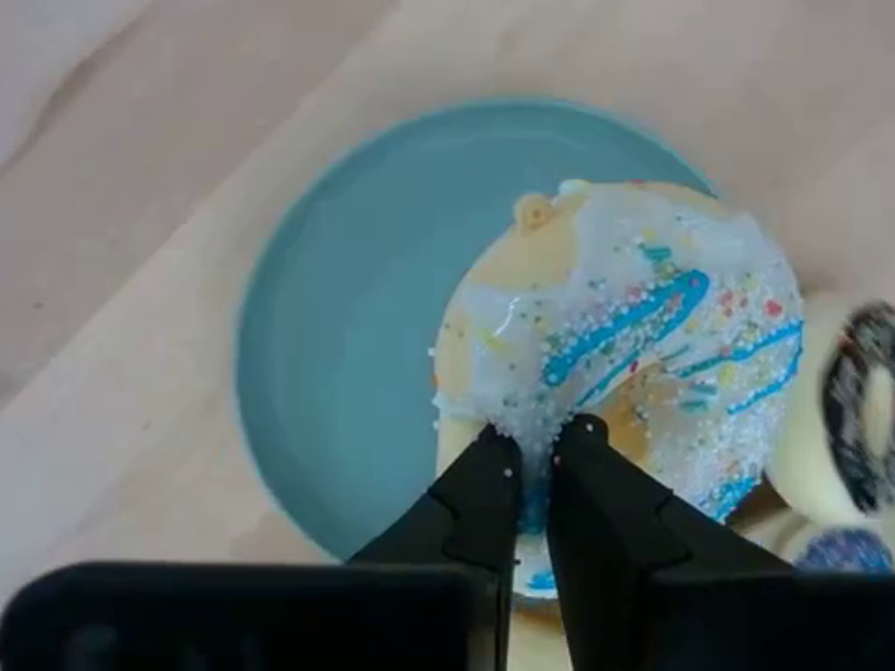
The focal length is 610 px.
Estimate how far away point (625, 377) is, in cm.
10.5
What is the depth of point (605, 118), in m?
0.19
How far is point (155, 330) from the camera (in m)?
0.21
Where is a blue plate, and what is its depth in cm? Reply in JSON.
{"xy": [334, 319], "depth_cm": 21.1}
